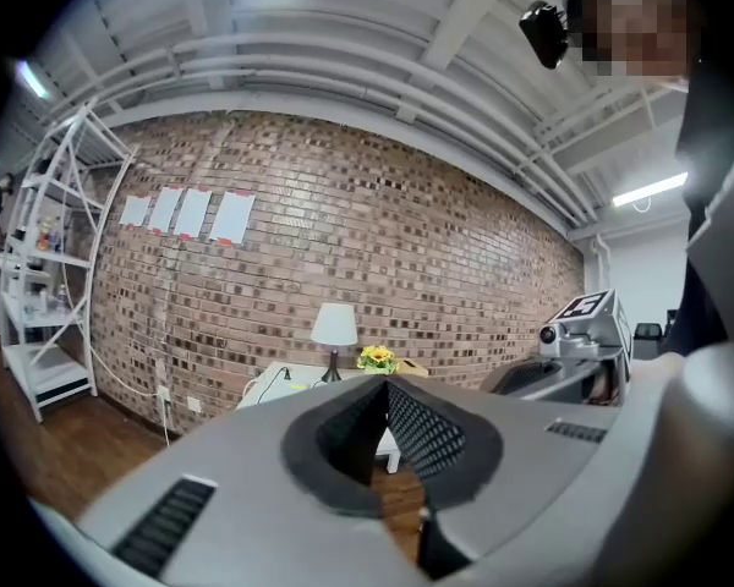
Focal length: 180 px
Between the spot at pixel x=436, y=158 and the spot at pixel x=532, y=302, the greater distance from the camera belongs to the spot at pixel x=532, y=302.
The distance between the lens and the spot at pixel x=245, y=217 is 90.5 cm.
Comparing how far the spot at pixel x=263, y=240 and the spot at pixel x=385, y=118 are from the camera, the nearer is the spot at pixel x=263, y=240.
